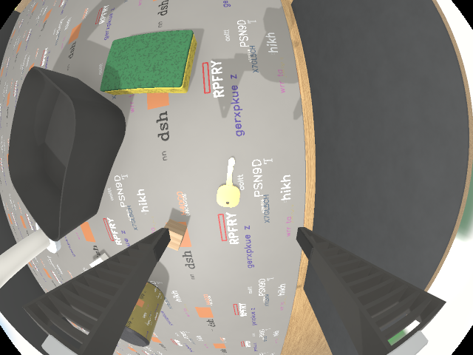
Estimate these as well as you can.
Query: How much up-down offset separates the cube at (175, 234) from the TCP's approach line in the tool frame?
A) 56 mm up
B) 56 mm down
Result: B
Query: teleop check: sideways distance from claw to the key?
Result: 5 mm to the left
Query: In the left-right direction, how far is the cube at (175, 234) from the fingers?
A) 70 mm to the left
B) 70 mm to the right
Result: A
Query: The gripper should point straight at the sponge at (150, 63). How far must it move in each in-plane direction?
A) 91 mm to the left / 143 mm down
B) 91 mm to the right / 143 mm down
C) 91 mm to the right / 143 mm up
D) 91 mm to the left / 143 mm up
Result: D
Query: What two moves in the plane normal to the approach direction would put the TCP in line with the bin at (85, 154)?
A) 153 mm to the left / 48 mm up
B) 153 mm to the right / 48 mm up
C) 153 mm to the right / 48 mm down
D) 153 mm to the left / 48 mm down
Result: A
Query: Camera-to-cube at (175, 234) range?
A) 194 mm
B) 357 mm
Result: A
Query: Which is closer to the gripper's jaws: the surface at (143, 93), or the can?
A) the surface at (143, 93)
B) the can
Result: A
